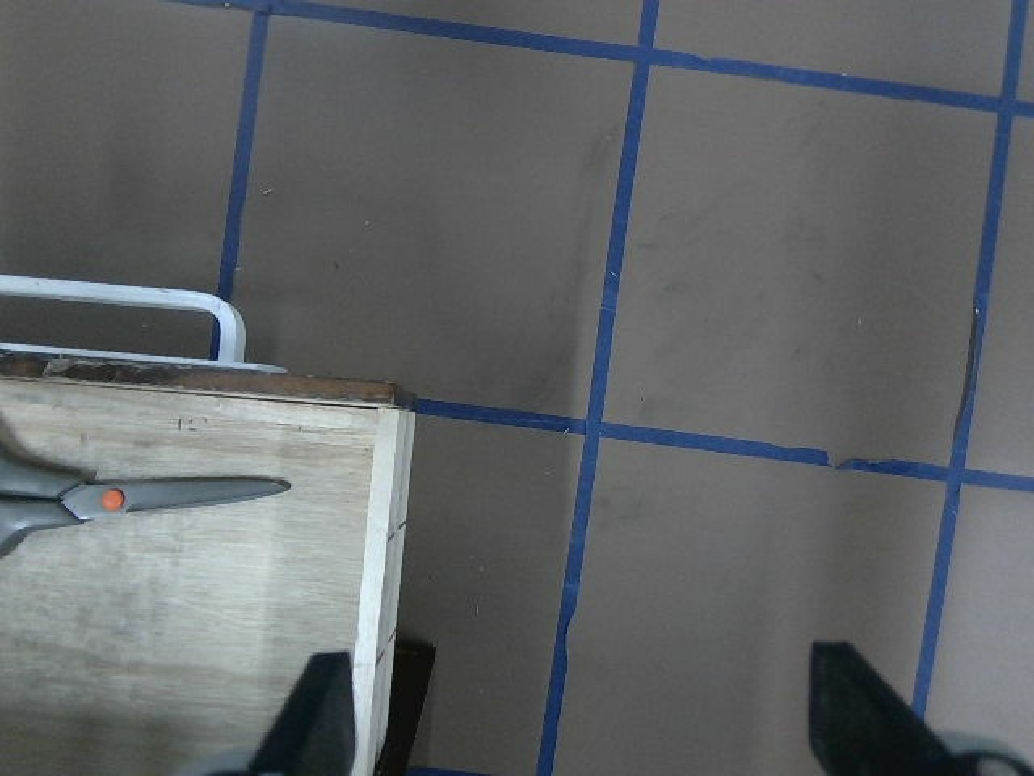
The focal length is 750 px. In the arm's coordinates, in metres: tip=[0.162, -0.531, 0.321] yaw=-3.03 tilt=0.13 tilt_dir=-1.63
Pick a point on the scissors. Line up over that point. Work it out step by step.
Scissors: at (41, 497)
Where the gripper would land: (533, 493)
Gap right in the image ≈ -0.237 m
Gap up in the image ≈ 0.017 m
Image right, in the arm's axes = (cos(yaw), sin(yaw)) = (cos(-3.03), sin(-3.03)) = (-0.994, -0.111)
Image up, in the arm's axes = (-sin(yaw), cos(yaw)) = (0.111, -0.994)
Move = gap right * image right + gap up * image up = -0.237 * (-0.994, -0.111) + 0.017 * (0.111, -0.994) = (0.237, 0.009) m
New position = tip + move = (0.162, -0.531) + (0.237, 0.009) = (0.399, -0.522) m
Length of the move = sqrt(0.237^2 + 0.009^2) = 0.237 m
Lined up before moving (within 0.02 m)? 0.237 >= 0.02, so no
